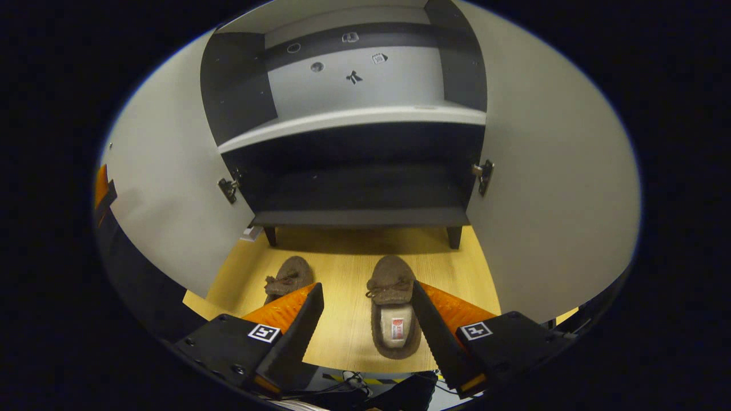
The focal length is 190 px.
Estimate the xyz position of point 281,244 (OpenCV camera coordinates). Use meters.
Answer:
(-0.228, 0.106, 0.449)

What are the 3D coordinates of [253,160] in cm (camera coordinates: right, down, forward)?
(-27.5, -13.5, 36.8)

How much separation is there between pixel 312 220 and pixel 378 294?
0.663ft

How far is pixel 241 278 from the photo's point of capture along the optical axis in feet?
1.150

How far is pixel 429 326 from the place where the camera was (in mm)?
89

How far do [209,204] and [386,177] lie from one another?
0.400 meters

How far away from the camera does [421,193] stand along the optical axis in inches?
14.74

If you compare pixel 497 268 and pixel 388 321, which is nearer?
pixel 497 268

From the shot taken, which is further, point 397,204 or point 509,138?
point 397,204

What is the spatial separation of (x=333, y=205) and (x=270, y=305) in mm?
296

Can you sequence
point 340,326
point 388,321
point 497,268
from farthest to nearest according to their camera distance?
point 340,326 > point 388,321 > point 497,268

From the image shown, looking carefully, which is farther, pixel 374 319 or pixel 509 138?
pixel 374 319

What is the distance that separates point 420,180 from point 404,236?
162 millimetres

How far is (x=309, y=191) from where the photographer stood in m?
0.438

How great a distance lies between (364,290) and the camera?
32.8 centimetres

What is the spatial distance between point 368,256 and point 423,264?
0.125 metres

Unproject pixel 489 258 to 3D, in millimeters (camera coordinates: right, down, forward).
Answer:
(175, 80, 208)

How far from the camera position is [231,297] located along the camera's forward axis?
30.0cm

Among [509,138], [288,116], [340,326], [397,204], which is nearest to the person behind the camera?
[509,138]

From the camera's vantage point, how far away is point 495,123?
16.3 cm

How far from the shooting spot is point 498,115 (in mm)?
150

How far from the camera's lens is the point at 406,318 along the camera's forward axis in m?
0.219

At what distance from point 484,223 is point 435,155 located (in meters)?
0.334
